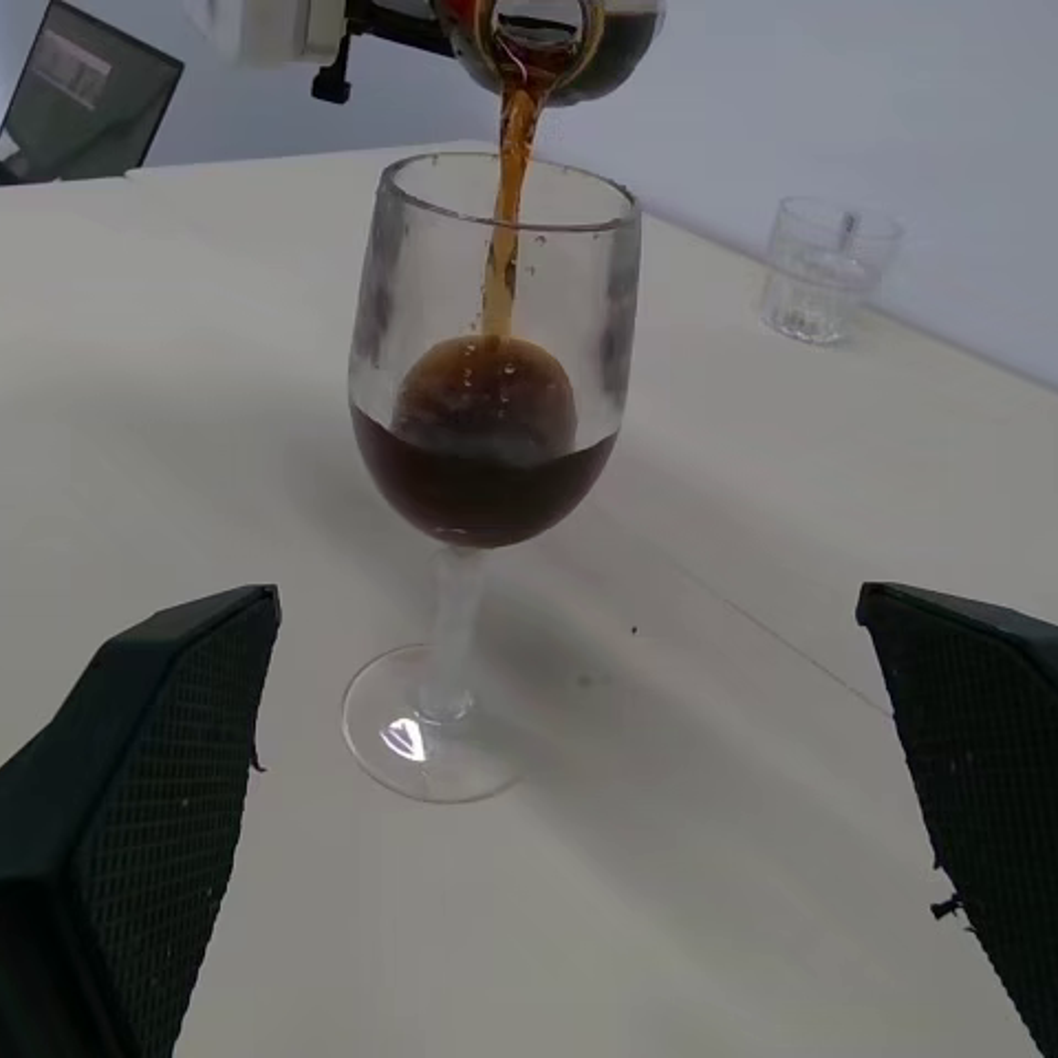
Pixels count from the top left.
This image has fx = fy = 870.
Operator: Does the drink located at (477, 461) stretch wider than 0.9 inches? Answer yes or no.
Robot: Yes.
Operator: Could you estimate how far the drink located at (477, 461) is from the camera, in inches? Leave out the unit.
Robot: 7.8
